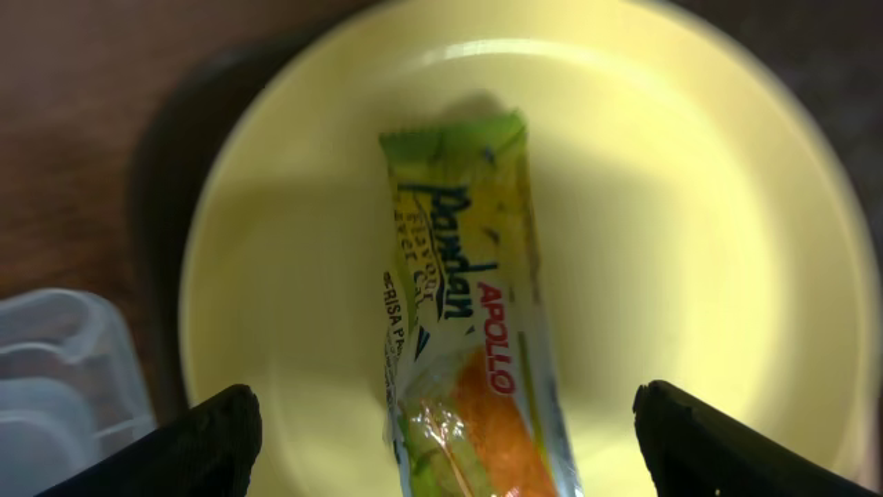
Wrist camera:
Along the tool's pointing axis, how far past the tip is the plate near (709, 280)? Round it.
Approximately 0.05 metres.
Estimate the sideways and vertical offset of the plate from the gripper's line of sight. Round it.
Right: 0.08 metres and up: 0.00 metres.
